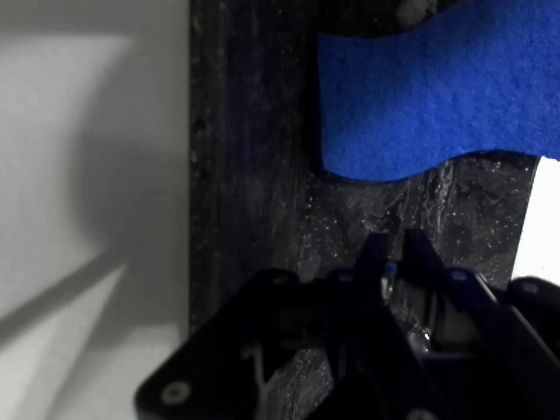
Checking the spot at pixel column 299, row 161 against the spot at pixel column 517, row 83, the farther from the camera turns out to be the spot at pixel column 299, row 161.
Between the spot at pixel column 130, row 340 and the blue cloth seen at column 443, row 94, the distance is 162 mm.
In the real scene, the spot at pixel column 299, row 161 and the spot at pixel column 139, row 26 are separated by 117 mm, point to point.
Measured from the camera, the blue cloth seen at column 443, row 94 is 190 mm away.
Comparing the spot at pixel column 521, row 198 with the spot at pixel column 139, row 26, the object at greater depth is the spot at pixel column 521, row 198.
